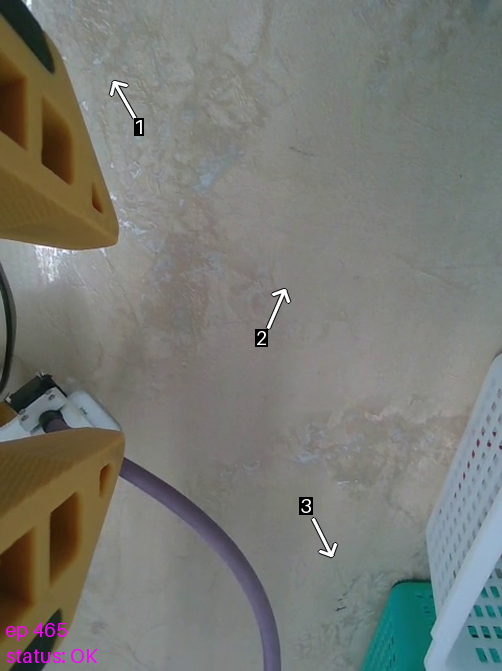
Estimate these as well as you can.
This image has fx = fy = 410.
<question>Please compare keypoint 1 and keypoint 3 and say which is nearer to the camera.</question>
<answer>It's keypoint 1.</answer>
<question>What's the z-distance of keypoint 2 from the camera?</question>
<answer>Roughly 263 mm.</answer>
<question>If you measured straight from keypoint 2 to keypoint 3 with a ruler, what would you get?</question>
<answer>roughly 272 mm</answer>
